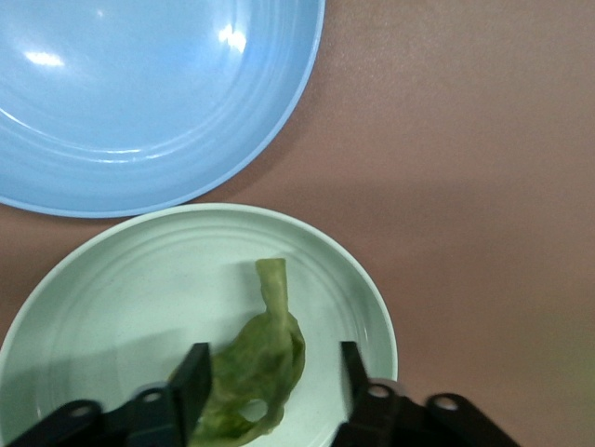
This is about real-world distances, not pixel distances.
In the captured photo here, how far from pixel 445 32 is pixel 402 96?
4.4 cm

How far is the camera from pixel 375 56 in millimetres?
197

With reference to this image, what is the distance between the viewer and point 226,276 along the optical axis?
0.616ft

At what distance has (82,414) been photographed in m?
0.10

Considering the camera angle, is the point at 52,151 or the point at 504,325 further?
the point at 504,325

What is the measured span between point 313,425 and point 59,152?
200 mm

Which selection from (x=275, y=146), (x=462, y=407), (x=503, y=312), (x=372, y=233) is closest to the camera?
(x=462, y=407)

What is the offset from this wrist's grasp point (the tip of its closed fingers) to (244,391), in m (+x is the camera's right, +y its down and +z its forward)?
(-0.018, 0.026, 0.021)

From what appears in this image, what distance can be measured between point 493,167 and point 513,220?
1.50 inches

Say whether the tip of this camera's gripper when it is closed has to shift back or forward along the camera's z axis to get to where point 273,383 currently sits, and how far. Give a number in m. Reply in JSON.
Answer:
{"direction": "forward", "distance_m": 0.021}

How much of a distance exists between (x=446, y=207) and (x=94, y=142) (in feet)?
0.65

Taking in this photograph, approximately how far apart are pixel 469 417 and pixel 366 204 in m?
0.13

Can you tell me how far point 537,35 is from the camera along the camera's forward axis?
0.21 meters

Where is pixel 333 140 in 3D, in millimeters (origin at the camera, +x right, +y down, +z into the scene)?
(19, -47, 201)

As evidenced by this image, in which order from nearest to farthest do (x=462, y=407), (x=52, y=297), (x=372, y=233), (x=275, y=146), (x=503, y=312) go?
(x=462, y=407) < (x=52, y=297) < (x=275, y=146) < (x=372, y=233) < (x=503, y=312)

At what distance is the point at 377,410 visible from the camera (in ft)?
0.34

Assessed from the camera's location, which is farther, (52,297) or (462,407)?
(52,297)

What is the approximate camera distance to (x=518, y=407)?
0.26 meters

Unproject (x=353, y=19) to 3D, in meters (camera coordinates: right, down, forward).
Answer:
(0.029, -0.109, 0.190)

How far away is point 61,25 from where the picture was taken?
0.16 meters

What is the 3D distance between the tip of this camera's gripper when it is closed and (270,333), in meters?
0.02

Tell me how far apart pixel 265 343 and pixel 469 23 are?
21.1cm

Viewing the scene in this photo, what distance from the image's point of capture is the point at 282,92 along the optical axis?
0.17 m

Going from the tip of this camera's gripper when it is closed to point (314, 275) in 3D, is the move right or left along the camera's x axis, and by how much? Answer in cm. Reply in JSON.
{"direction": "right", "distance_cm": 1.9}

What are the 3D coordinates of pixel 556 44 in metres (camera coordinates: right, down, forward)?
(0.157, -0.110, 0.218)

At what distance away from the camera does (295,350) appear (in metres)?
0.19
